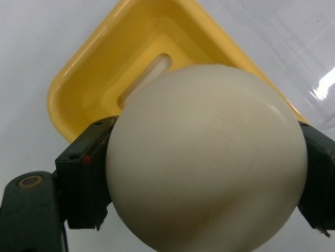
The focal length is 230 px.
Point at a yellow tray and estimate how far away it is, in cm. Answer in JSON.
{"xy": [84, 77], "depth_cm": 11.9}
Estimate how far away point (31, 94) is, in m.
0.15
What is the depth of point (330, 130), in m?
0.14
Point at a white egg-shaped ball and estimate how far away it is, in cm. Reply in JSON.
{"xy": [206, 157], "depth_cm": 6.8}
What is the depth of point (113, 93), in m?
0.14
